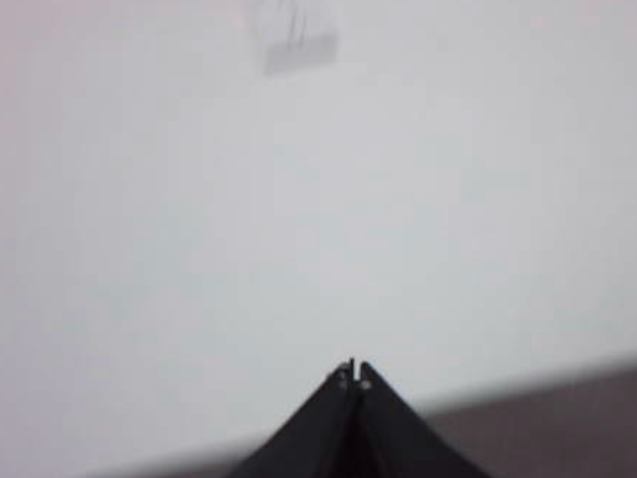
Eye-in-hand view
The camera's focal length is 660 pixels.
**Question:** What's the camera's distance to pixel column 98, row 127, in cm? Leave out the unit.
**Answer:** 73.5

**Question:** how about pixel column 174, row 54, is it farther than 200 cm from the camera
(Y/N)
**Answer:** N.

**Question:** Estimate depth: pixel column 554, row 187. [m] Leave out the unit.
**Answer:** 0.780

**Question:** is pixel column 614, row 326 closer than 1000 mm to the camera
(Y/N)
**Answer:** Y.

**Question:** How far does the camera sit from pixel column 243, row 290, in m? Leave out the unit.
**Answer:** 0.776

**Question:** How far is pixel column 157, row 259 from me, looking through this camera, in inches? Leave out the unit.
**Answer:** 30.0

